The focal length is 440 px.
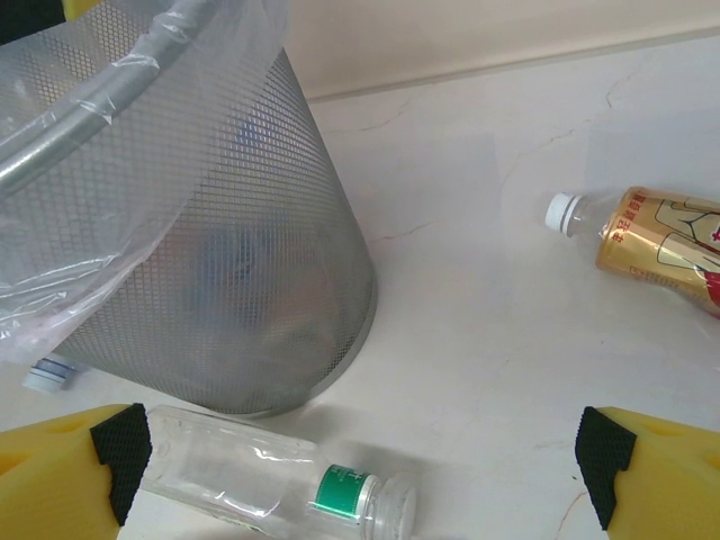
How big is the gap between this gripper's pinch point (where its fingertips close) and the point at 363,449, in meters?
0.256

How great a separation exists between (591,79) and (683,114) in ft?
0.319

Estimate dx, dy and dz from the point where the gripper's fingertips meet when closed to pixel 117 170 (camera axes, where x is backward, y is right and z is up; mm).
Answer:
(-56, -83, 68)

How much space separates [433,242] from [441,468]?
0.194 m

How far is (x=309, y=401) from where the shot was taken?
0.364 metres

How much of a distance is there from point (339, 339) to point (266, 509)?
0.126m

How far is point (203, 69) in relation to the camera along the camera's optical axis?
0.532 ft

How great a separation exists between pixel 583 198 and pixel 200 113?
282mm

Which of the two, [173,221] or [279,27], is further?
[279,27]

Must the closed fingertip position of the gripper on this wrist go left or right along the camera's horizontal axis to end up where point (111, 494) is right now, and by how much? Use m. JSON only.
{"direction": "left", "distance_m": 0.048}

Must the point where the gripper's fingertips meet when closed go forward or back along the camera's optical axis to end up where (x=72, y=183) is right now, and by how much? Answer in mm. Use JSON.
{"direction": "forward", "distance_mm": 49}

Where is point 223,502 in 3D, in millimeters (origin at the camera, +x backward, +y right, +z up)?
(-279, -86, -148)

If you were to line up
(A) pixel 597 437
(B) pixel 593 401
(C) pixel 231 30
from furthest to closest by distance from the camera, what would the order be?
(B) pixel 593 401, (C) pixel 231 30, (A) pixel 597 437

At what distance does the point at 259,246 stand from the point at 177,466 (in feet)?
0.573

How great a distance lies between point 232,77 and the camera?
18.0cm

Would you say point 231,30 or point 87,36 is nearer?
point 231,30

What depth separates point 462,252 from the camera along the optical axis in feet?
1.290

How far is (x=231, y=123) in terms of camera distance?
18.9cm

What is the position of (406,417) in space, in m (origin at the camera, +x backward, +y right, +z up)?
(-0.332, 0.037, -0.111)

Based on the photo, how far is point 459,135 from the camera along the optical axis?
47.3cm

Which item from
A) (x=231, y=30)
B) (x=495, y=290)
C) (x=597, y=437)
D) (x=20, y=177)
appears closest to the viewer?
(x=597, y=437)

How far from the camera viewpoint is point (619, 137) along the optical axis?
0.404 m

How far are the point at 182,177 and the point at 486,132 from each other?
0.370 meters

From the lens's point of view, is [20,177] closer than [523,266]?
Yes

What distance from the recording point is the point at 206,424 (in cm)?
31.8

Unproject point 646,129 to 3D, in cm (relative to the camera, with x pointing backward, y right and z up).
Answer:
(-39.9, 26.3, 12.8)

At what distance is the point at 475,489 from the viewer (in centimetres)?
29.2
